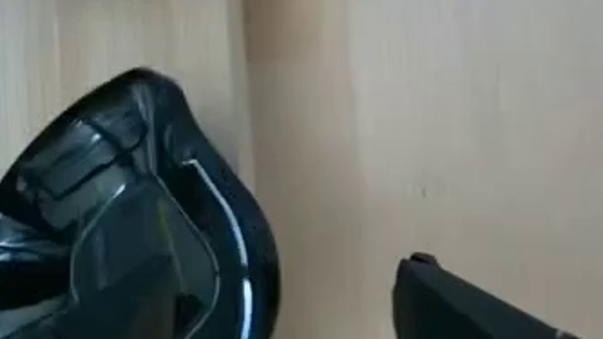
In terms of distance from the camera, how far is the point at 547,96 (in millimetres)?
188

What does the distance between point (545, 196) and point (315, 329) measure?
8.5cm

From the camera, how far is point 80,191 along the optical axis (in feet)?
0.479

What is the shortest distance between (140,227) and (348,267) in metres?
0.085

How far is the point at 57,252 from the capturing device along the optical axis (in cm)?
14.9

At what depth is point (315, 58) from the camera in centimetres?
20.9

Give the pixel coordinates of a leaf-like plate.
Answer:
[122, 258]

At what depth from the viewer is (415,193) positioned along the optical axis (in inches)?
7.76

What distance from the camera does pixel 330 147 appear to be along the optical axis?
20.6 centimetres

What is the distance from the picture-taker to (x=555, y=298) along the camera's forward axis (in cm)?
18.4

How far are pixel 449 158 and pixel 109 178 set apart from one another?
0.108 metres

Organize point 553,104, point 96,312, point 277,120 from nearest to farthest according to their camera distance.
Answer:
1. point 96,312
2. point 553,104
3. point 277,120

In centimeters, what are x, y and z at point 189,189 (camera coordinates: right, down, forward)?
(-2.7, 0.5, 13.8)

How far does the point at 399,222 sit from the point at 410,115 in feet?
0.116

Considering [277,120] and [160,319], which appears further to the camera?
[277,120]

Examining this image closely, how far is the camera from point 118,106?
0.468 ft

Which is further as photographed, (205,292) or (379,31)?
(379,31)

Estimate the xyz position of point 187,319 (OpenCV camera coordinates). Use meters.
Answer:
(-0.027, 0.035, 0.136)
